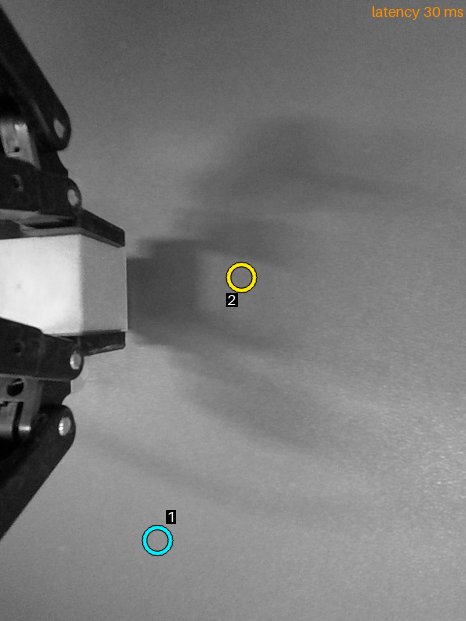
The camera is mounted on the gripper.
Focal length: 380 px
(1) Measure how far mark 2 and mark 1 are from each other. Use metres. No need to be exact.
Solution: 0.12 metres
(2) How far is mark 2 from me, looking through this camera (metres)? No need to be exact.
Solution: 0.16 metres
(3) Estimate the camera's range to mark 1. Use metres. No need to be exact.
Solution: 0.17 metres
